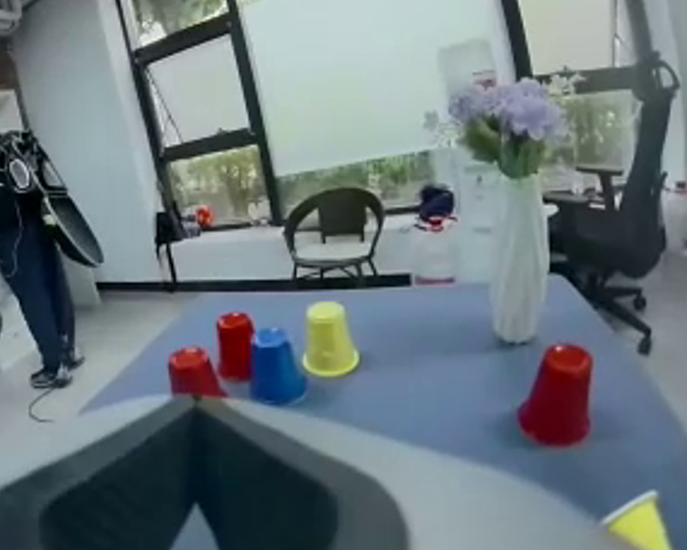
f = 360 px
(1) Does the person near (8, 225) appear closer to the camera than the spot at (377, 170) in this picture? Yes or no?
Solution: Yes.
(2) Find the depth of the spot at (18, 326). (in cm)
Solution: ~171.1 centimetres.
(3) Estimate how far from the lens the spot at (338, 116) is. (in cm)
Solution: ~234.3 centimetres.
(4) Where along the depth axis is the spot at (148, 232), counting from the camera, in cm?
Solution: ~248.9 centimetres.
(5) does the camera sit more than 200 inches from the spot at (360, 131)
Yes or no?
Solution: No.
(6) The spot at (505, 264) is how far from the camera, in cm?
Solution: ~47.0 centimetres.
